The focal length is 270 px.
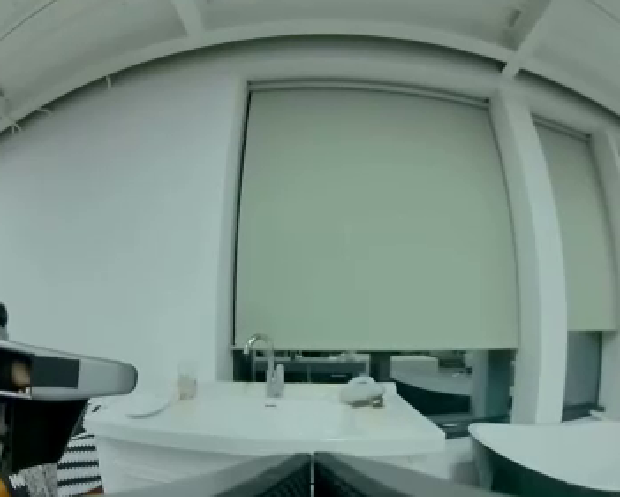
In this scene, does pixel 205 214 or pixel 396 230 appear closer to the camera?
pixel 205 214

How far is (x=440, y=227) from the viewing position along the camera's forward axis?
4.552 feet

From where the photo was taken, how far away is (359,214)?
1.412 metres

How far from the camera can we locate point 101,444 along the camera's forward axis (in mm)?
533

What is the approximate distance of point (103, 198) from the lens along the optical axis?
1.290 meters

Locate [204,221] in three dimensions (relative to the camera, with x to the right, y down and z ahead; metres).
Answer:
(-0.490, -0.135, 1.224)

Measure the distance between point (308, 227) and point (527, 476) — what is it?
1.346m

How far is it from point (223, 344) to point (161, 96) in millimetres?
1496

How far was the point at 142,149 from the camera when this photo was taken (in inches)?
53.71

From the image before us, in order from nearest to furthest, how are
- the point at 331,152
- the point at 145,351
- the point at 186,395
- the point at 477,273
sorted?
the point at 186,395 < the point at 145,351 < the point at 477,273 < the point at 331,152

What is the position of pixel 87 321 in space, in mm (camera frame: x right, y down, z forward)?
(-1141, 305, 1102)

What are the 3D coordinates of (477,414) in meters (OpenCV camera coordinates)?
(1.175, 1.082, 1.401)

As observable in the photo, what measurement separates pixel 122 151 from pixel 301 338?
4.748 ft

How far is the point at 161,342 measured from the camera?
3.500 feet

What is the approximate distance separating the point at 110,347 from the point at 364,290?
129.6 centimetres

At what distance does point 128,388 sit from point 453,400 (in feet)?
6.853

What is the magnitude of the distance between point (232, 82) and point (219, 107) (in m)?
0.196

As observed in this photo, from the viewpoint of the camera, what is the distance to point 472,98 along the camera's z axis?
164.8 cm

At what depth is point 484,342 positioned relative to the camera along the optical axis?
120.5 cm

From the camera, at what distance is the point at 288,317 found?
127.0 cm

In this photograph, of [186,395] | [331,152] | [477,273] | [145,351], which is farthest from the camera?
[331,152]

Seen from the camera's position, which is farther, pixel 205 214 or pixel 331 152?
pixel 331 152

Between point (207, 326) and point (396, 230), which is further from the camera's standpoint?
point (396, 230)
